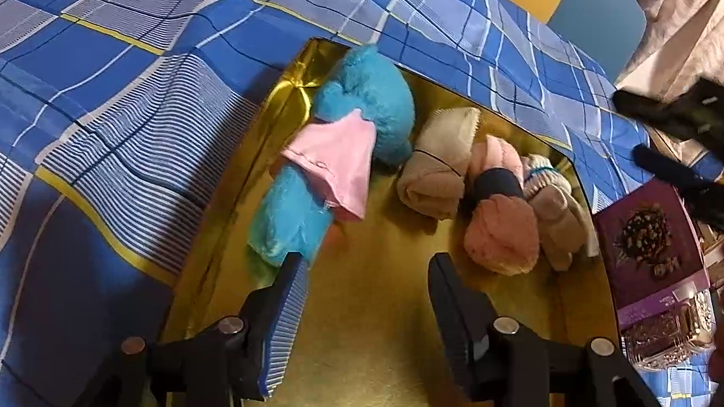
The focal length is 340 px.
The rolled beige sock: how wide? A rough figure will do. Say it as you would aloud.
four centimetres

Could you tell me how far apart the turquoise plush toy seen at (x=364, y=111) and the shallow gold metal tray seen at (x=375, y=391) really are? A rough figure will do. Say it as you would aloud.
sixteen centimetres

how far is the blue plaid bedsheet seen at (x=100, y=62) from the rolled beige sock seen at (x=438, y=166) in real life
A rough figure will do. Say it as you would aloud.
twenty-nine centimetres

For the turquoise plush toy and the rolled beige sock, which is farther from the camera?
the rolled beige sock

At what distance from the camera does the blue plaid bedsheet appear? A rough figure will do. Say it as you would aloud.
twenty-one centimetres

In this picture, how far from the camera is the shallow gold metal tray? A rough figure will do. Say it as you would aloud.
sixteen centimetres

